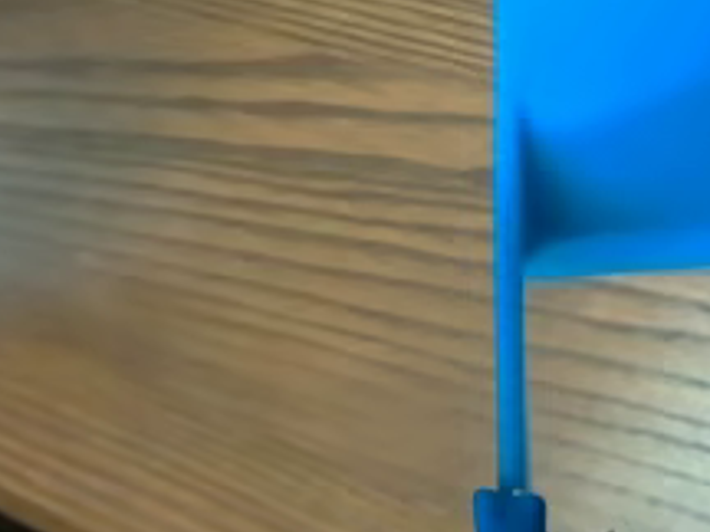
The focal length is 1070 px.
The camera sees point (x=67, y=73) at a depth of 327 mm.
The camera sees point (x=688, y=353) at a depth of 232 mm.
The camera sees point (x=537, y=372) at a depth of 260 mm.
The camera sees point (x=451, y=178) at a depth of 256 mm.
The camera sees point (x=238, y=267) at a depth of 312 mm.
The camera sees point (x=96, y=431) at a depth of 382 mm.
